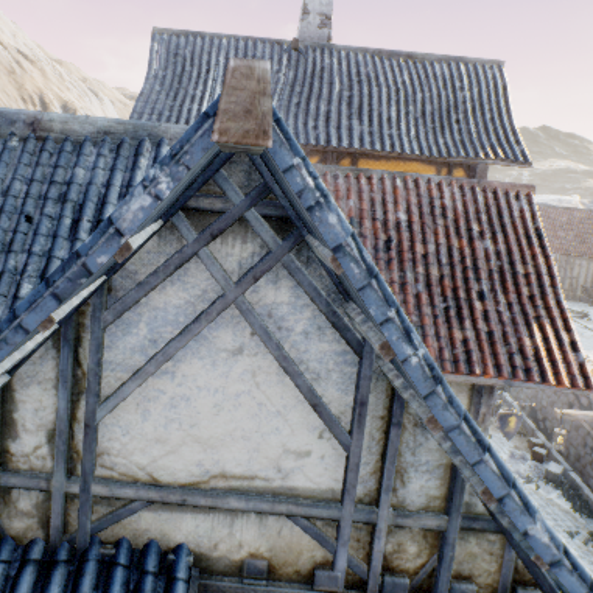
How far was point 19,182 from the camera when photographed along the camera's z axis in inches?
167

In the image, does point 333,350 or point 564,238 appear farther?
point 564,238

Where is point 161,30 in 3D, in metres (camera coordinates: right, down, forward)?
(-3.91, -7.73, 13.24)

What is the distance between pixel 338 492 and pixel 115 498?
1362 mm

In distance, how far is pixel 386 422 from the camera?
320 cm

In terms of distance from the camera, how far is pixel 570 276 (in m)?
36.0

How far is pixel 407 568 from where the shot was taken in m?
3.46

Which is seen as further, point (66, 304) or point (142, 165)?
point (142, 165)

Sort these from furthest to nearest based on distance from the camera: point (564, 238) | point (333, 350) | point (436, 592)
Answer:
point (564, 238) → point (436, 592) → point (333, 350)

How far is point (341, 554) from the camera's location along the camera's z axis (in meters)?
3.34

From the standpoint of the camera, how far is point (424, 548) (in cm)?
343

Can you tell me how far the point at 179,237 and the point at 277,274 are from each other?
609 millimetres

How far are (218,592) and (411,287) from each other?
6283 mm

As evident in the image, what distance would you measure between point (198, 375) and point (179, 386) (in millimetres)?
132

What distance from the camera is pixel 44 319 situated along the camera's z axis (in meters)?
1.98

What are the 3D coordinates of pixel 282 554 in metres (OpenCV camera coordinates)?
(-0.11, 1.58, 3.35)

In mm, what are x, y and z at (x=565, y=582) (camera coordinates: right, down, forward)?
(1187, 1264, 2614)

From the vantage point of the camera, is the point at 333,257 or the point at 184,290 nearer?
the point at 333,257

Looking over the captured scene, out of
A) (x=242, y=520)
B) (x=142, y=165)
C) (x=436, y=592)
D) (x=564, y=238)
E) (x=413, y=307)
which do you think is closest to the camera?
(x=242, y=520)

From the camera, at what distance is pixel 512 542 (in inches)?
135

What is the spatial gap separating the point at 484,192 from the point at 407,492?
783cm

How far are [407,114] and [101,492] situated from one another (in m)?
12.6

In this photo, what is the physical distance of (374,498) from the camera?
332 centimetres
